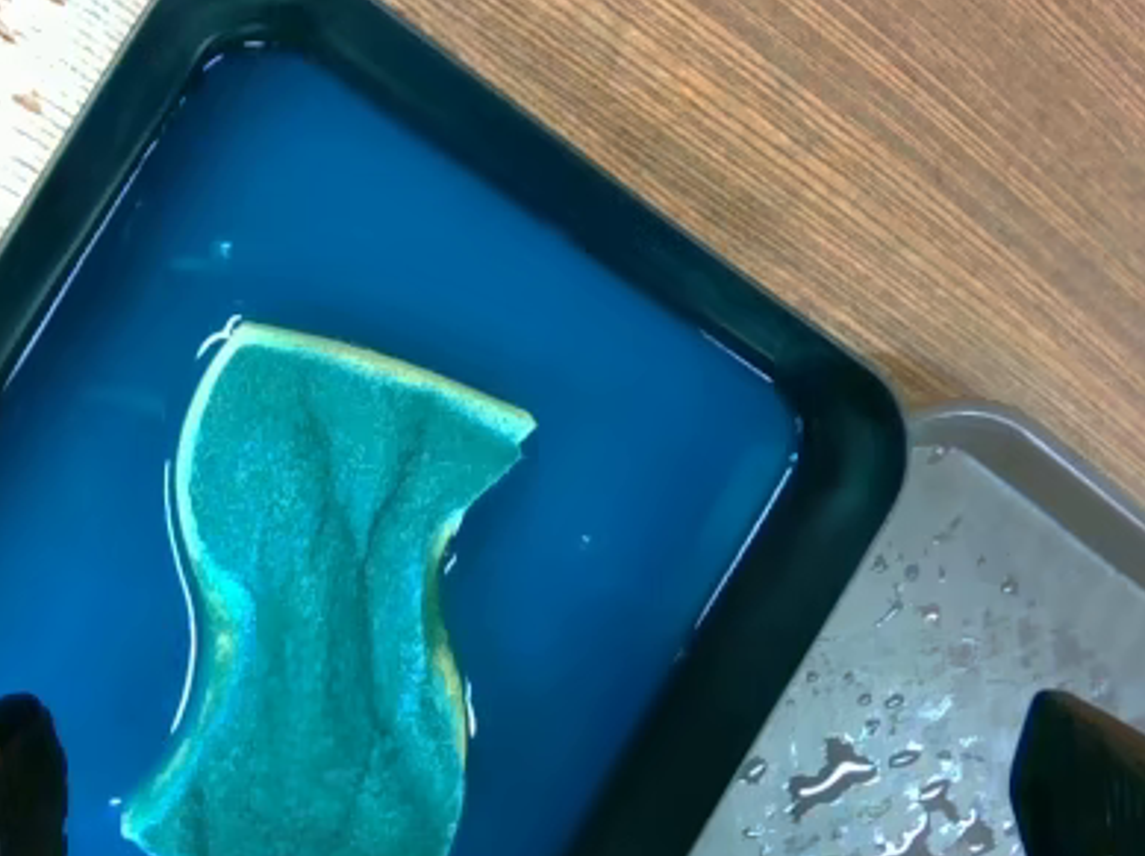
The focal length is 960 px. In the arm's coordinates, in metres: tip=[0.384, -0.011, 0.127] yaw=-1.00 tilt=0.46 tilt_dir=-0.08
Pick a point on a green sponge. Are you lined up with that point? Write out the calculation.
Green sponge: pixel (339, 460)
Where the gripper would land: (385, 524)
Error right in the image ≈ -0.009 m
Error up in the image ≈ 0.014 m
Image right, in the arm's axes = (cos(yaw), sin(yaw)) = (cos(-1.00), sin(-1.00)) = (0.540, -0.841)
Image up, in the arm's axes = (-sin(yaw), cos(yaw)) = (0.841, 0.540)
Move = error right * image right + error up * image up = -0.009 * (0.540, -0.841) + 0.014 * (0.841, 0.540) = (0.007, 0.015) m
New position = tip + move = (0.384, -0.011) + (0.007, 0.015) = (0.391, 0.004) m
Length of the move = sqrt(0.007^2 + 0.015^2) = 0.017 m
Lined up (within 0.02 m)? 0.017 < 0.02, so yes
